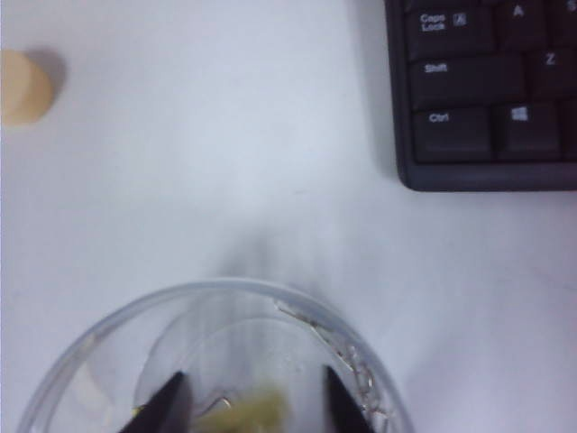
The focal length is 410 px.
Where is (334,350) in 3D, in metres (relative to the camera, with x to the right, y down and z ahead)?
(0.015, 0.051, 0.157)

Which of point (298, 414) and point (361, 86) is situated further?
point (361, 86)

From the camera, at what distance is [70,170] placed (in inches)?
7.08

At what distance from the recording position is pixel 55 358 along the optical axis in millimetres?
166

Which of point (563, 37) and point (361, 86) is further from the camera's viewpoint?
point (361, 86)

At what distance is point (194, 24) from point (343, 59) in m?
0.070

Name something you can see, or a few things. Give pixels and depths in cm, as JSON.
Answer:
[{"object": "yellow clip", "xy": [259, 410], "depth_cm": 15.3}, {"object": "box", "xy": [80, 347], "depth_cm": 16.6}, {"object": "beige stopper", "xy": [22, 85], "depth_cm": 18.5}]

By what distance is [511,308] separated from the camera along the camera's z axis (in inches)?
6.10

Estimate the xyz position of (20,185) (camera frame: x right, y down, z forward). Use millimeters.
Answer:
(-121, -14, 181)

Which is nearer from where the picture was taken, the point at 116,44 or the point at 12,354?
the point at 12,354

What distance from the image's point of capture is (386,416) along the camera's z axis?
15.2 centimetres

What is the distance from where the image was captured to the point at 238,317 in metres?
0.162

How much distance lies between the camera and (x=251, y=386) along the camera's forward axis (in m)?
0.157

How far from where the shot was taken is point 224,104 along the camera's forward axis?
179 millimetres

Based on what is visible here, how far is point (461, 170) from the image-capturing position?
0.480 feet

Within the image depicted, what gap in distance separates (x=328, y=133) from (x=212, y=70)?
2.35 inches

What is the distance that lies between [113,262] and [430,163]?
133 millimetres

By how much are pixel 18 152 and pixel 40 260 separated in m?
0.050
